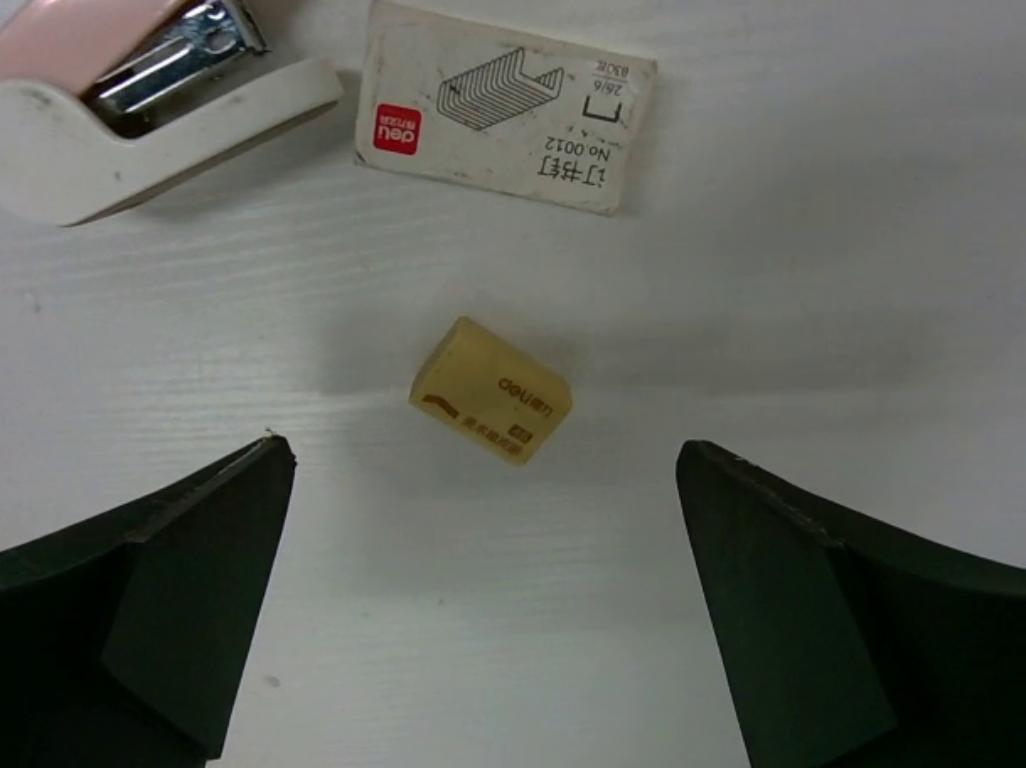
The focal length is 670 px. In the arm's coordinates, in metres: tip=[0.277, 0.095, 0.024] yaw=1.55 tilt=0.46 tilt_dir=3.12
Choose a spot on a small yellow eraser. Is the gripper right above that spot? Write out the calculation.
Small yellow eraser: at (477, 384)
Where the gripper would land: (481, 438)
Gap right in the picture ≈ 0.000 m
Gap up in the picture ≈ 0.014 m
Picture right, in the arm's axes = (cos(yaw), sin(yaw)) = (cos(1.55), sin(1.55)) = (0.021, 1.000)
Picture up, in the arm's axes = (-sin(yaw), cos(yaw)) = (-1.000, 0.021)
Move = gap right * picture right + gap up * picture up = 0.000 * (0.021, 1.000) + 0.014 * (-1.000, 0.021) = (-0.014, 0.000) m
New position = tip + move = (0.277, 0.095) + (-0.014, 0.000) = (0.263, 0.095) m
Length of the move = sqrt((-0.014)^2 + 0.000^2) = 0.014 m
Lined up (within 0.02 m)? 0.014 < 0.02, so yes
